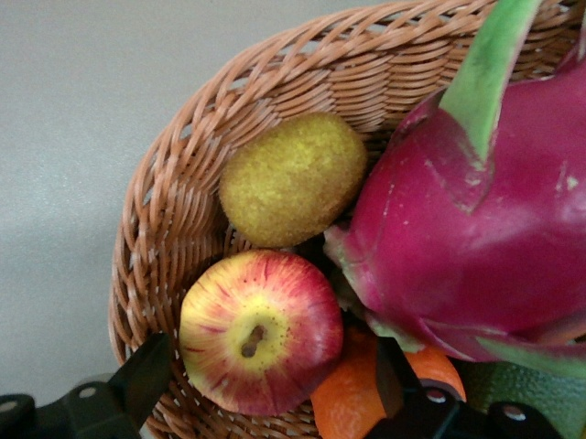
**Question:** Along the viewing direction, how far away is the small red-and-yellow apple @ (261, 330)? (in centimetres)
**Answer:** 14.1

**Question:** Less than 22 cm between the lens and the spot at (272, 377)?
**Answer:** Yep.

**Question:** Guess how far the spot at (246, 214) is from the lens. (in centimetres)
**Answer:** 14.1

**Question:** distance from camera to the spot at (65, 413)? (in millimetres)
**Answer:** 98

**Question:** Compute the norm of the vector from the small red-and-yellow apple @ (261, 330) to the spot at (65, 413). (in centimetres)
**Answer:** 6.7

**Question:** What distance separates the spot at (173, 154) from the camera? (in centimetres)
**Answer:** 13.4

